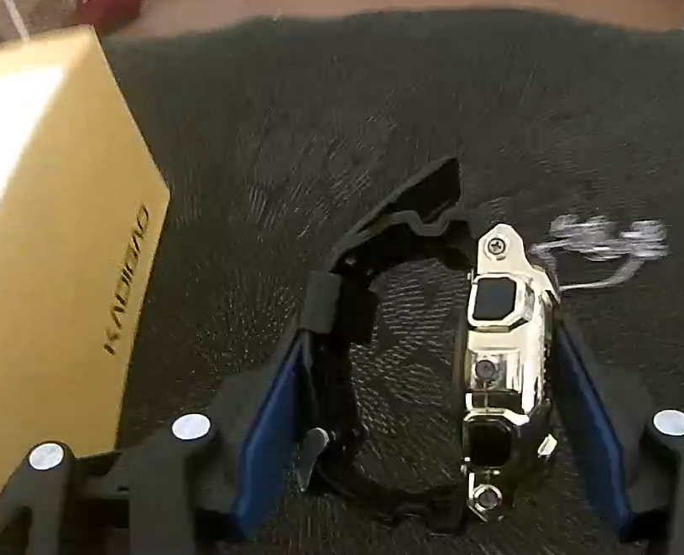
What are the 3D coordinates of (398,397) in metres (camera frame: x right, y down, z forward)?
(0.022, 0.049, 0.206)

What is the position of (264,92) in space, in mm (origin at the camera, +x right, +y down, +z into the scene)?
(-52, -115, 311)

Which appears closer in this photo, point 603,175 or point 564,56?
point 603,175

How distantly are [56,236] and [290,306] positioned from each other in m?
0.107

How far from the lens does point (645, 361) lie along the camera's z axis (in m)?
0.195

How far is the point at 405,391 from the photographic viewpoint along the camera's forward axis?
207 mm

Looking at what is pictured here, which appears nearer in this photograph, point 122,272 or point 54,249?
point 54,249

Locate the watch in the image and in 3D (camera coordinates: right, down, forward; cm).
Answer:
(504,365), at (3.1, 1.8, 9.5)

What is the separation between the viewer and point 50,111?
158 mm

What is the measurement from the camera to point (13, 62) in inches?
7.63

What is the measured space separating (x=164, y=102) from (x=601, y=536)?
0.344m

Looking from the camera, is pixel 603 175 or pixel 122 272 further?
pixel 603 175

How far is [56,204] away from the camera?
0.549ft

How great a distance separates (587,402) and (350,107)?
0.247 metres

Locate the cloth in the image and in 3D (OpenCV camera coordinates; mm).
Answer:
(592, 122), at (147, -89, 267)

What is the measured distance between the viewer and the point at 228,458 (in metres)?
0.081

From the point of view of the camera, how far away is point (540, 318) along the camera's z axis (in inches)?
3.97

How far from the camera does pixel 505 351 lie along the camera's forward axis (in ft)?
0.315

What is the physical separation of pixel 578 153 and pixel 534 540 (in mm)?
203
